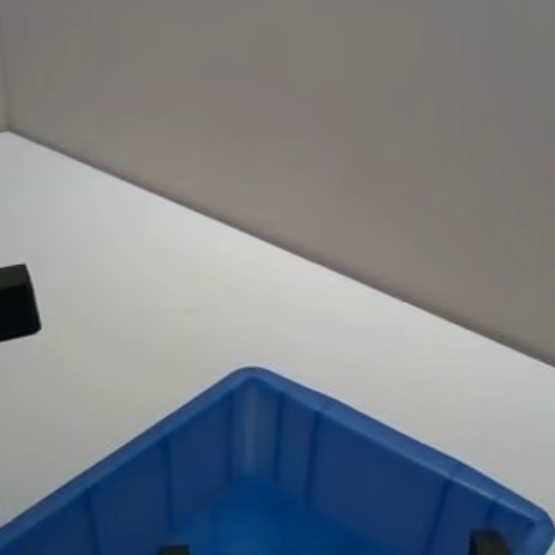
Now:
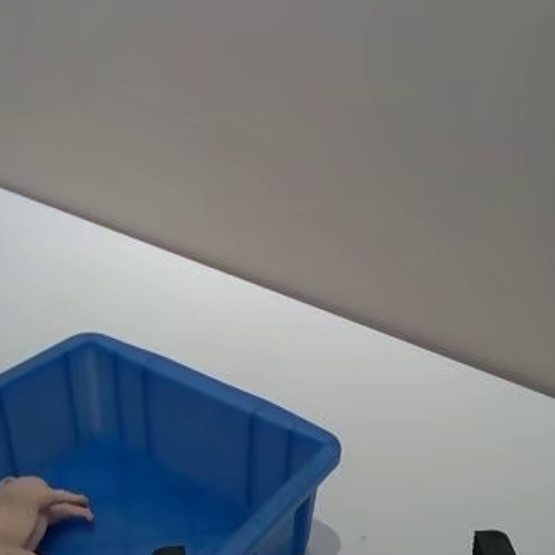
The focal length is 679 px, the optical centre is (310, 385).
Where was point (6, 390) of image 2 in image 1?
[173, 435]
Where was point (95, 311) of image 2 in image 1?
[225, 319]
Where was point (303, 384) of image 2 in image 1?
[458, 418]
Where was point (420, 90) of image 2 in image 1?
out of view
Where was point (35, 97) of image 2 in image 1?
[160, 84]
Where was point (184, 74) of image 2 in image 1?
[332, 67]
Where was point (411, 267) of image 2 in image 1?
out of view
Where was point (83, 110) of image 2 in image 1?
[212, 101]
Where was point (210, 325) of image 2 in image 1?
[349, 343]
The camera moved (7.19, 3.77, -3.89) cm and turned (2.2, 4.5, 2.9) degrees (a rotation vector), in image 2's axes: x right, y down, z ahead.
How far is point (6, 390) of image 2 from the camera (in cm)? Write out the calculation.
In image 1: (173, 435)
Lens distortion: small
Corrected for the turn = (173, 435) rotated by (-2.2, -4.5, -2.9) degrees = (119, 471)
Parallax in x = 119 - 6 = 113 px
Pixels from centre = 119 - 310 = -191 px
Depth = (focal length · move right - pixels from centre · move ahead) / parallax = (679 · 7.19 - (-191) · (-3.89)) / 113 = (4882.01 - 742.99) / 113 = 4139.02 / 113 = 36.6 cm
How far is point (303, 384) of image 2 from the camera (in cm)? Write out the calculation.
In image 1: (458, 418)
Lens distortion: small
Corrected for the turn = (458, 418) rotated by (-2.2, -4.5, -2.9) degrees = (405, 437)
Parallax in x = 405 - 303 = 102 px
Pixels from centre = 405 - 310 = 95 px
Depth = (focal length · move right - pixels from centre · move ahead) / parallax = (679 · 7.19 - 95 · (-3.89)) / 102 = (4882.01 - (-369.55)) / 102 = 5251.56 / 102 = 51.5 cm
